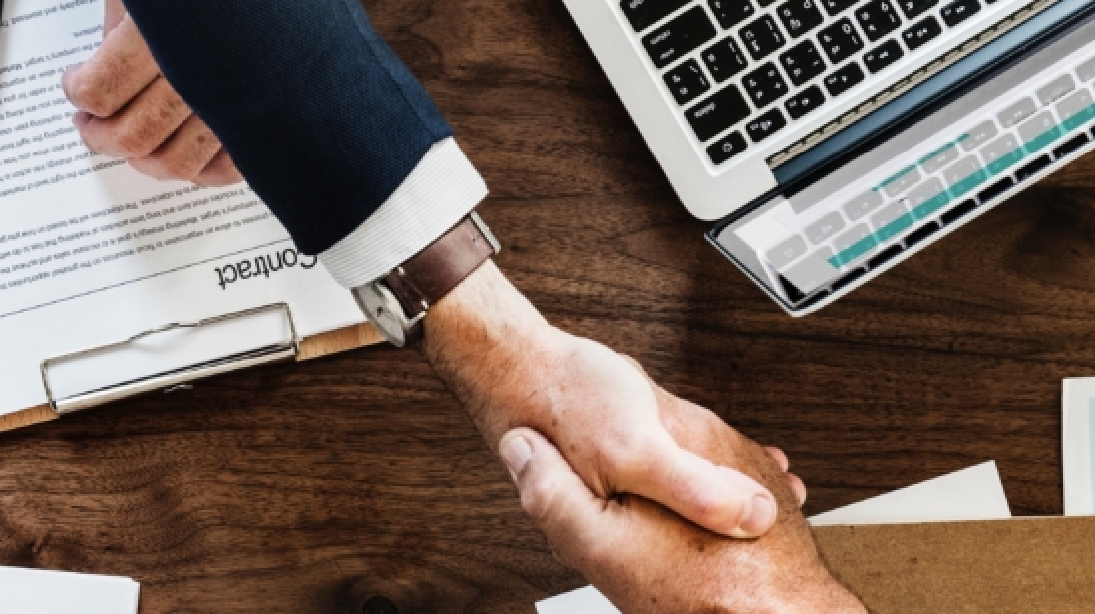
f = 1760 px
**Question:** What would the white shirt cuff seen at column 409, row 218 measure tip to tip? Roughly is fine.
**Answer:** 7 centimeters.

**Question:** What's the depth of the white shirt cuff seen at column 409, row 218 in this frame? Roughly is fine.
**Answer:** 65 centimeters.

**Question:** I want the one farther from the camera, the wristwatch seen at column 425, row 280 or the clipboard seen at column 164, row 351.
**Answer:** The clipboard.

